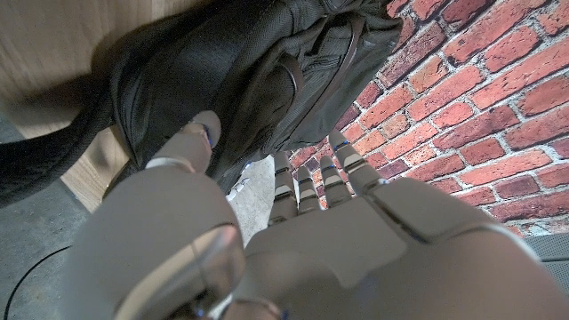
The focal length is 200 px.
far object the backpack located at (x=258, y=72) vs the spot at (x=347, y=19): spot at (x=347, y=19)
the spot at (x=67, y=73) camera range (inches): 6.1
the spot at (x=194, y=109) distance from lens (inches): 6.8
the spot at (x=260, y=185) or the spot at (x=140, y=44) farther away: spot at (x=260, y=185)
the spot at (x=60, y=248) depth (inches): 27.7
